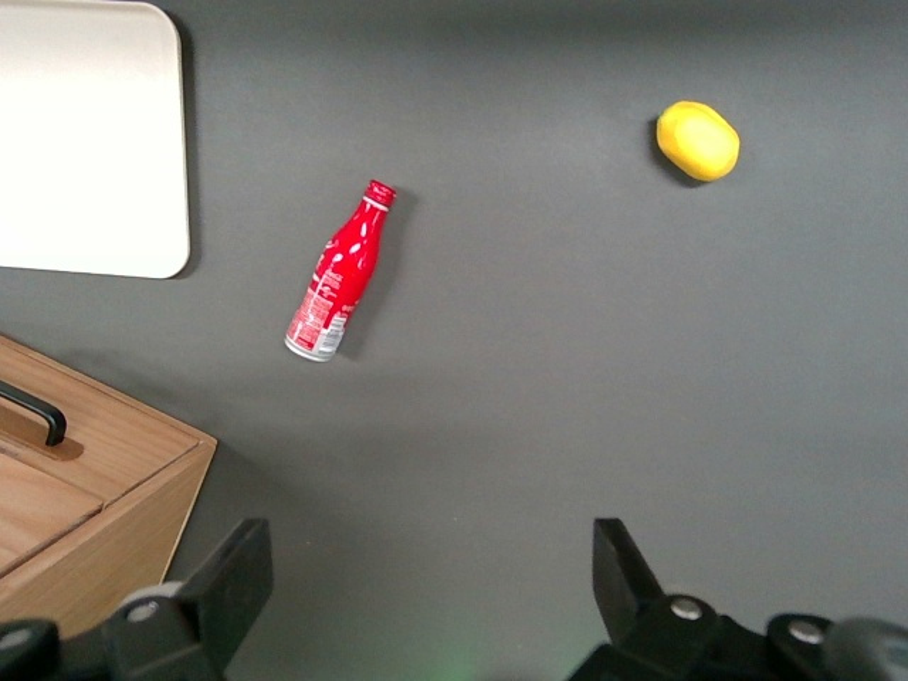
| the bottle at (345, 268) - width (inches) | 2.0 |
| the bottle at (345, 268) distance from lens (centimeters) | 52.2 |
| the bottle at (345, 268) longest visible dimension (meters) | 0.184 |
